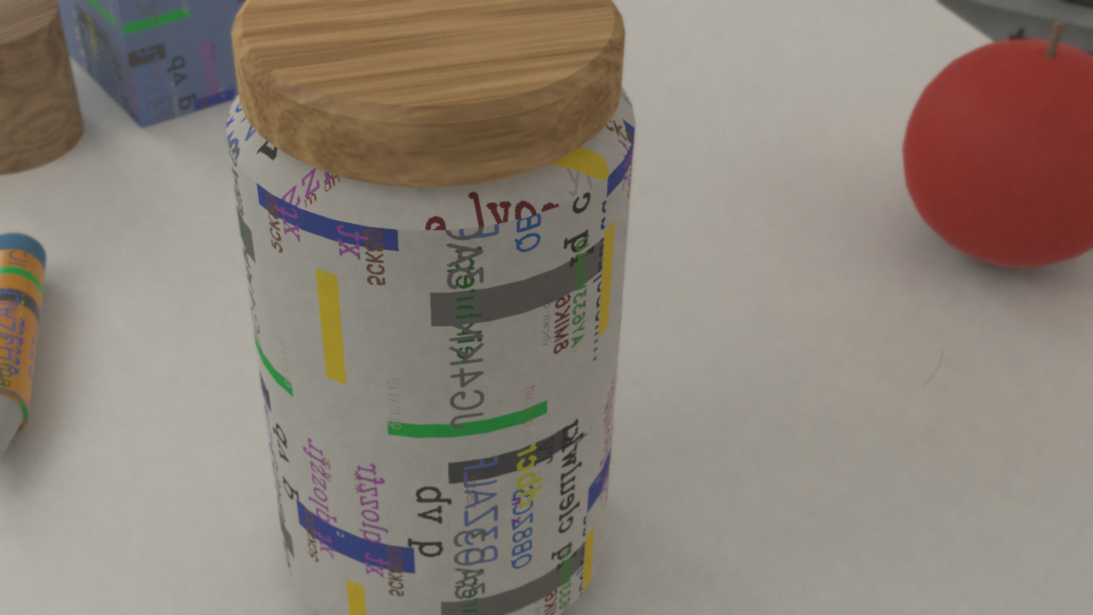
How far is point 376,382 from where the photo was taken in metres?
0.242

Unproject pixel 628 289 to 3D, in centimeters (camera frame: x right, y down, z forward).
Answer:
(2.4, -0.5, 39.9)

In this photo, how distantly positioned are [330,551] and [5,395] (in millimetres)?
110

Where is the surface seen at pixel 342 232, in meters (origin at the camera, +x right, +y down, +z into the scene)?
(-0.033, -0.012, 0.223)

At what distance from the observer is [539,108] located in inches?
8.53

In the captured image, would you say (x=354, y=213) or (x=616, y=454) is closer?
(x=354, y=213)

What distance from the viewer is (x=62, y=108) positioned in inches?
17.37

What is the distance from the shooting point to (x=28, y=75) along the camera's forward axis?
1.392ft

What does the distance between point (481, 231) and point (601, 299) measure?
1.47 inches

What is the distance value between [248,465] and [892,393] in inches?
6.64

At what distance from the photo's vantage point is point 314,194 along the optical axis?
8.83 inches

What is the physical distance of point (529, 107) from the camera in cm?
21.6

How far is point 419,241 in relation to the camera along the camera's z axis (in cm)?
22.2

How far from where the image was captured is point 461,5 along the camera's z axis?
240 mm

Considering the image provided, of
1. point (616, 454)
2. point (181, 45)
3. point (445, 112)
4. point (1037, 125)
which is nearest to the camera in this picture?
point (445, 112)

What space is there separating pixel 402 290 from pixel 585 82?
1.80 inches

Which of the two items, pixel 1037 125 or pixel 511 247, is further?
pixel 1037 125
